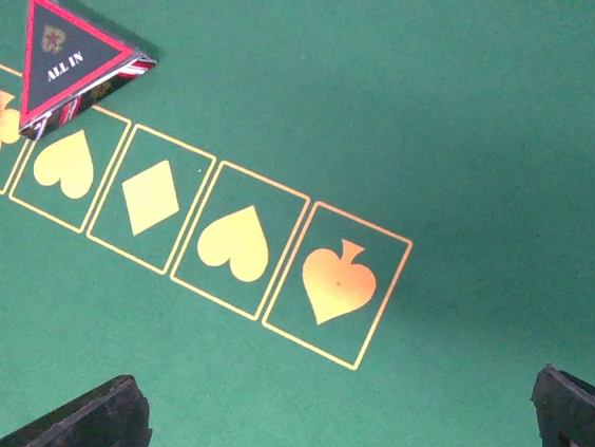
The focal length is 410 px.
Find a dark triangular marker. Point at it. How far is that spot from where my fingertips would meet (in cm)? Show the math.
Where the fingertips would meet: pixel (341, 397), depth ≈ 9.6 cm
Dark triangular marker: pixel (76, 63), depth ≈ 17.8 cm
Ahead = object depth − fingertip depth = 17.8 − 9.6 = 8.2 cm
Right of the fingertips ≈ -11.5 cm
Down from the fingertips ≈ -11.6 cm
Total distance = √(ahead² + right² + down²) = √(8.2² + (-11.5)² + (-11.6)²) = 18.3 cm
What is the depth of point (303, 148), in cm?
17.2
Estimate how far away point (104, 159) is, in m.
0.185
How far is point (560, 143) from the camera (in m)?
0.157
